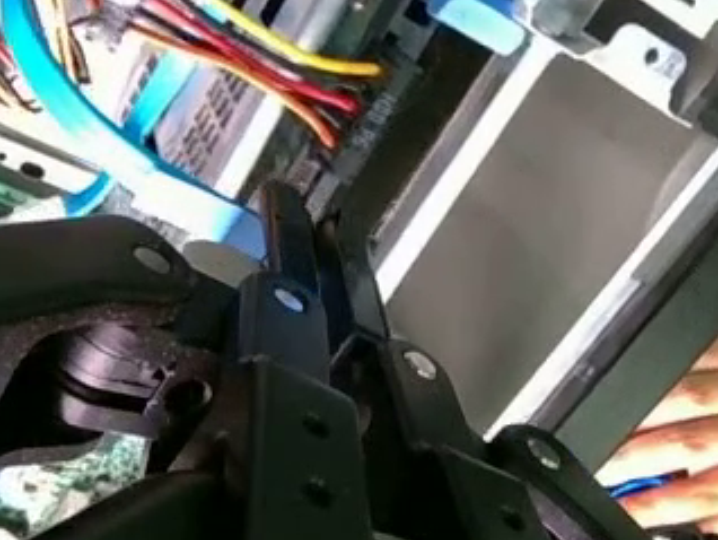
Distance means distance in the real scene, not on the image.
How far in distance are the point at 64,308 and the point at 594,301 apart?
13.3 centimetres

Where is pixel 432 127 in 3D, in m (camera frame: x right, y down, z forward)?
(0.014, -0.028, 0.182)

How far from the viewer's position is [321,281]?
0.484ft

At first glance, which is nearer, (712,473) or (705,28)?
(705,28)

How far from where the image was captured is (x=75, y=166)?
31.9 centimetres

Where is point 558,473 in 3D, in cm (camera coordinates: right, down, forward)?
(2.6, 2.7, 12.3)

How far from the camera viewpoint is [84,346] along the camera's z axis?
4.10 inches

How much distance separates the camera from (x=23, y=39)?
0.488 ft

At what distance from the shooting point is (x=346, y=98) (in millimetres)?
167

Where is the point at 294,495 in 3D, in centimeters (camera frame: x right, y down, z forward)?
(-0.6, 2.1, 8.1)

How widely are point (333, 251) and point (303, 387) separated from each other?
0.055 meters

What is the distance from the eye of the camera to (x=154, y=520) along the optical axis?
0.080 m

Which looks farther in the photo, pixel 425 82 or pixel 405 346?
pixel 425 82

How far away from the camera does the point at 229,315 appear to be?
0.392ft

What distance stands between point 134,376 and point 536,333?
151 millimetres

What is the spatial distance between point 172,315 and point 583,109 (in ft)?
0.578

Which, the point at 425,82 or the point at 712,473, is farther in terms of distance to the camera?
the point at 712,473

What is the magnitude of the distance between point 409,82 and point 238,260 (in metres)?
0.051

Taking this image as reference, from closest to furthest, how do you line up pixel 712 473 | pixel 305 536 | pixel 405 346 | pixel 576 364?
pixel 305 536, pixel 405 346, pixel 576 364, pixel 712 473

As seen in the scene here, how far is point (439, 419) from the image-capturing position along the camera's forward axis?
119 millimetres

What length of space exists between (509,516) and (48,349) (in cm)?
5.6

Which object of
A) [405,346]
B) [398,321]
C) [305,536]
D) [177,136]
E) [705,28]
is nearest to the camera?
[305,536]

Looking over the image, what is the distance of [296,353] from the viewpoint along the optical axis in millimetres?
112
